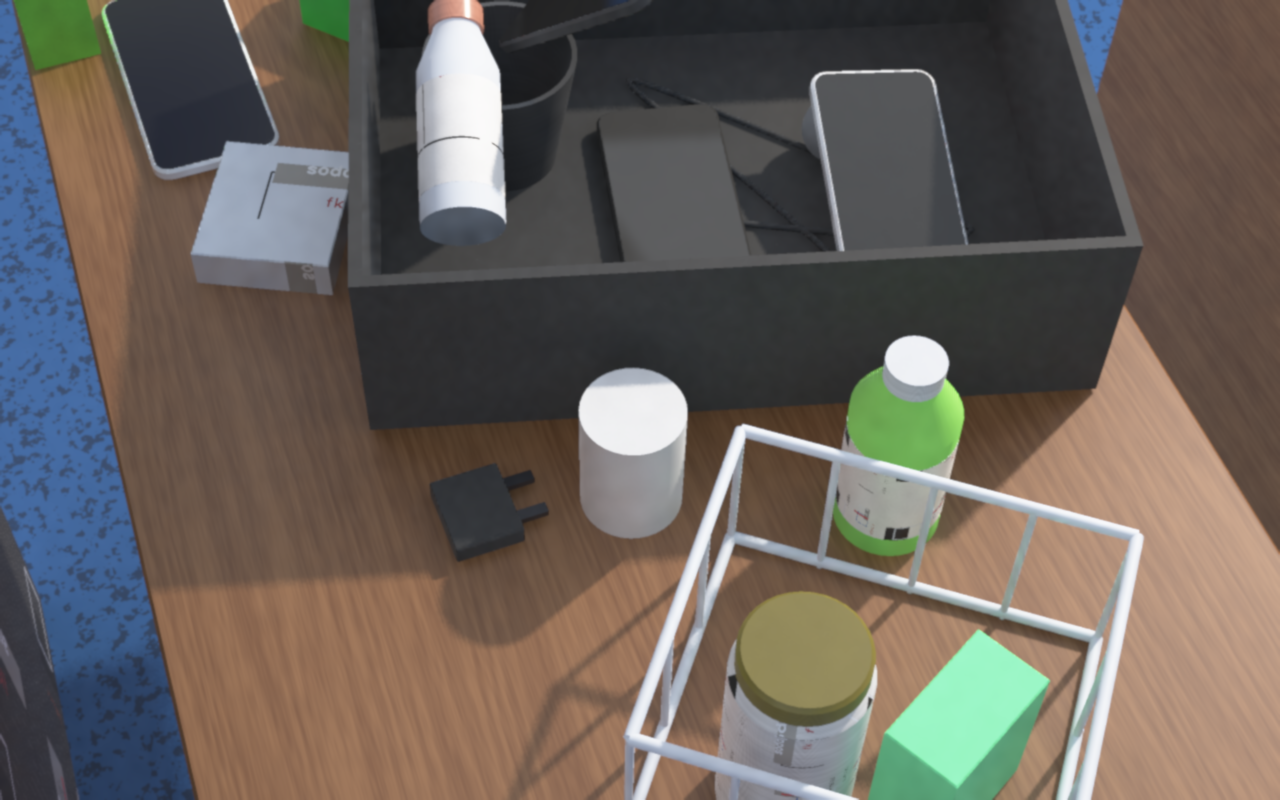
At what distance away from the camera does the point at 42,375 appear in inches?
79.80

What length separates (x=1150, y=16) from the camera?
5.512ft

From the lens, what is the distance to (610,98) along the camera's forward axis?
1235 mm

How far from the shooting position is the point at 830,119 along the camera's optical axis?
1159 millimetres

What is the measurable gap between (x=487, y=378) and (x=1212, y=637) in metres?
0.396

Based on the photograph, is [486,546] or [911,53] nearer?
[486,546]

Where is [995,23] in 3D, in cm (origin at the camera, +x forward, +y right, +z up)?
(125.9, 22.3, 23.6)

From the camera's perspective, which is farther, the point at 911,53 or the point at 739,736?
the point at 911,53

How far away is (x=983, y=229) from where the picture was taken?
1176mm

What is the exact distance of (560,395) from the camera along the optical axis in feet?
3.525

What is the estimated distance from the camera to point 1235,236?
163.8cm

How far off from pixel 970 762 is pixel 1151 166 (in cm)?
98.8

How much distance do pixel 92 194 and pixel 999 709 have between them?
623mm

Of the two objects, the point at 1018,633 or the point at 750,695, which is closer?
the point at 750,695

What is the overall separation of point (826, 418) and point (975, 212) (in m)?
0.176

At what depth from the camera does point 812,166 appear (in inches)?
47.39

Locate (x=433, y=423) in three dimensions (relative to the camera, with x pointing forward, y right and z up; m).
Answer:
(1.085, -0.112, -0.013)
